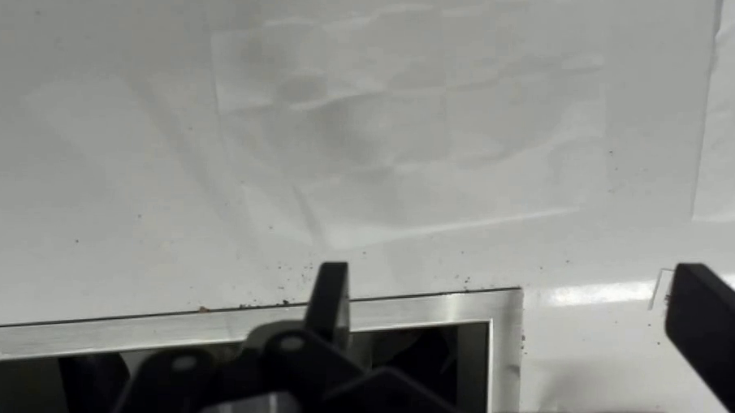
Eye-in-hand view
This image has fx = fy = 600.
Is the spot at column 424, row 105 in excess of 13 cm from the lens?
yes
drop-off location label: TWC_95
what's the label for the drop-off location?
TWC_95
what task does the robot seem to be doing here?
Not clear, but it may be working with the creased white sheet on the white surface.
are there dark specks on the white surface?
yes, scattered dark specks
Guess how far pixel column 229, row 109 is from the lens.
27.0 cm
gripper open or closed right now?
open
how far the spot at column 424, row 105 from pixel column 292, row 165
6.7 cm
